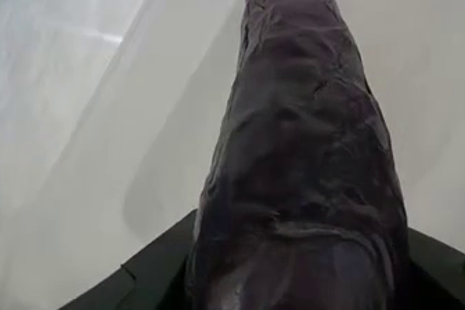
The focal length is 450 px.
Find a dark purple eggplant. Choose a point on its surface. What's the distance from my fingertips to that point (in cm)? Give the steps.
Where the fingertips would meet: pixel (276, 232), depth: about 11.0 cm
Dark purple eggplant: pixel (296, 274), depth: about 5.9 cm
Forward = object depth - fingertip depth = 5.9 - 11.0 = -5.1 cm
Right of the fingertips: about -0.2 cm
Down from the fingertips: about -0.3 cm
Straight-line distance = sqrt(forward^2 + right^2 + down^2) = sqrt((-5.1)^2 + (-0.2)^2 + (-0.3)^2) = 5.1 cm
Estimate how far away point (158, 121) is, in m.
0.21
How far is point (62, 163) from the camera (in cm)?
21.3
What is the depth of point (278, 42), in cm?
8.7
